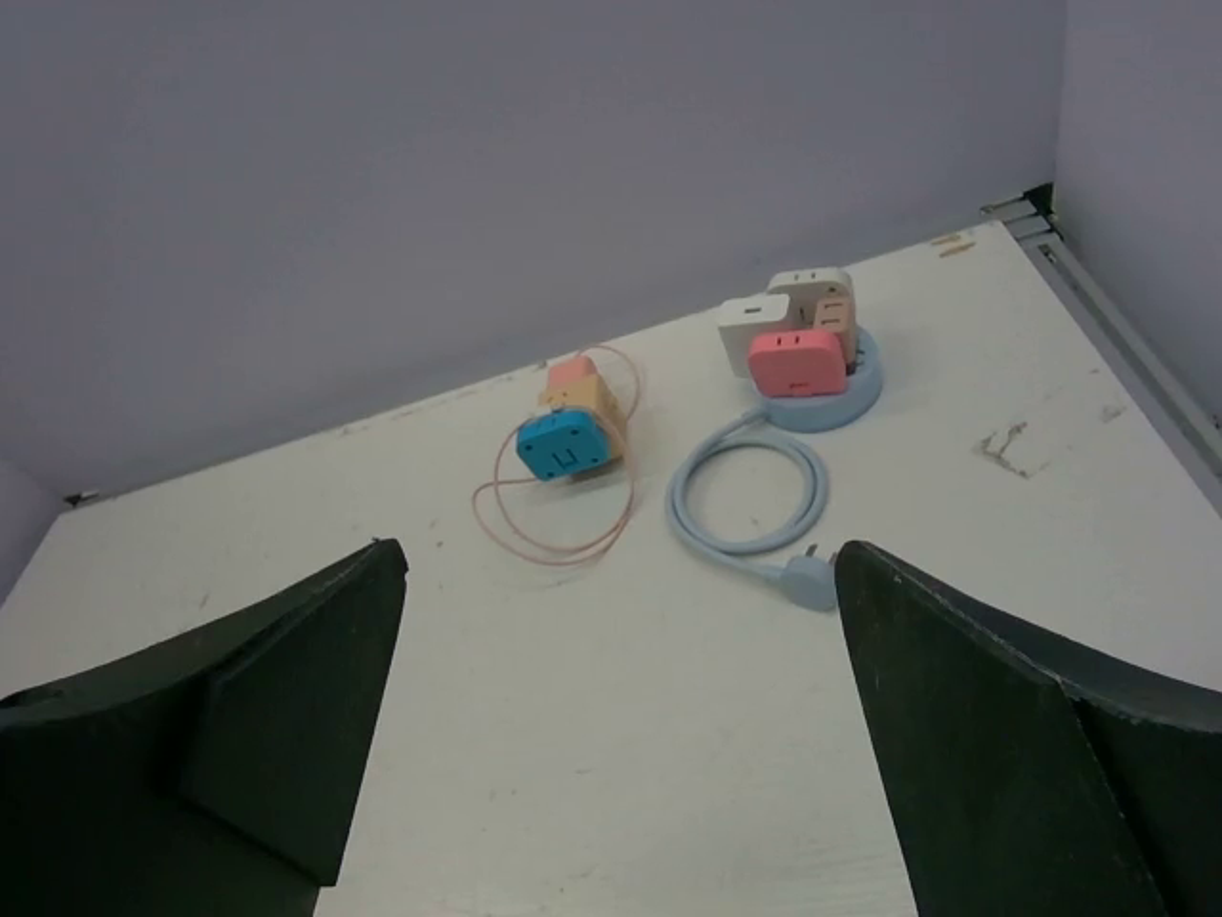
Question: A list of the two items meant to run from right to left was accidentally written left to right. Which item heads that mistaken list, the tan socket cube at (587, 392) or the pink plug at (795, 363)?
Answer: the tan socket cube

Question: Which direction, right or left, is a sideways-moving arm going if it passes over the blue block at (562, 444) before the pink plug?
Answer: right

